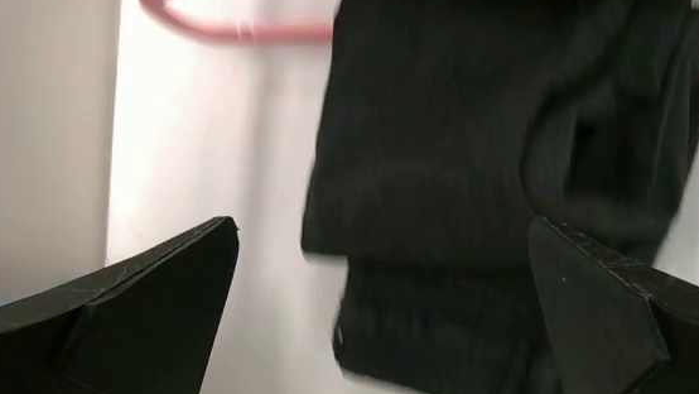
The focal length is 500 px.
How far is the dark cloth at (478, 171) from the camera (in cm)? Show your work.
True size ≈ 20.1 cm
Edges: (322, 120), (665, 233)
Size in the image = sqrt((665 - 322)^2 + (233 - 120)^2) = 361 px
Distance = focal length * true size / size in the image = 500 * 20.1 / 361 = 27.8 cm
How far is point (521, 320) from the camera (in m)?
0.292
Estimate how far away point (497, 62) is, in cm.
26.0
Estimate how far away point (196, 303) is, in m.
0.122
